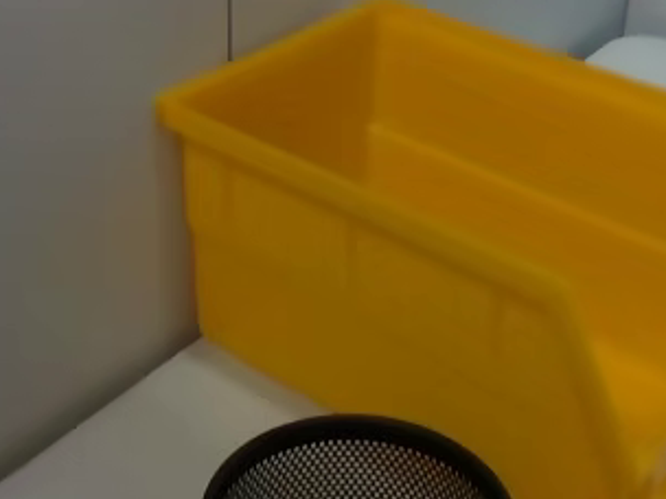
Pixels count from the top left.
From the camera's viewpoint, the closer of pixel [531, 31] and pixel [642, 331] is pixel [642, 331].
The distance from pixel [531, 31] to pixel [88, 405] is 36.8 cm.
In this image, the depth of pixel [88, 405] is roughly 53.4 cm.
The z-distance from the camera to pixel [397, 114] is 60.0 cm.
